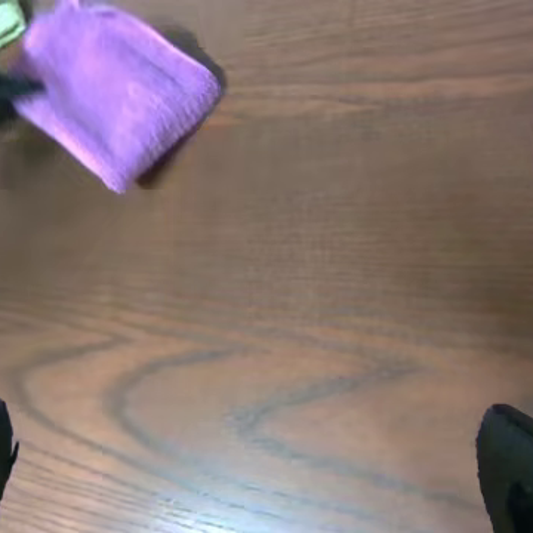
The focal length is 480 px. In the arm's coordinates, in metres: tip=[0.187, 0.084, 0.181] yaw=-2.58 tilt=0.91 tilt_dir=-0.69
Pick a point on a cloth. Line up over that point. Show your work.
Cloth: at (131, 95)
Going straight down, the gripper lands at: (375, 463)
Offset right in the image ≈ -0.154 m
Offset up in the image ≈ 0.267 m
Image right, in the arm's axes = (cos(yaw), sin(yaw)) = (cos(-2.58), sin(-2.58)) = (-0.846, -0.533)
Image up, in the arm's axes = (-sin(yaw), cos(yaw)) = (0.533, -0.846)
Move = offset right · image right + offset up · image up = -0.154 · (-0.846, -0.533) + 0.267 · (0.533, -0.846) = (0.273, -0.144) m
Goal = tip + move = (0.187, 0.084) + (0.273, -0.144) = (0.460, -0.060) m
Distance to move = √(0.273² + (-0.144)²) = 0.309 m
Lined up already (within 0.02 m)? 0.309 ≥ 0.02, so no
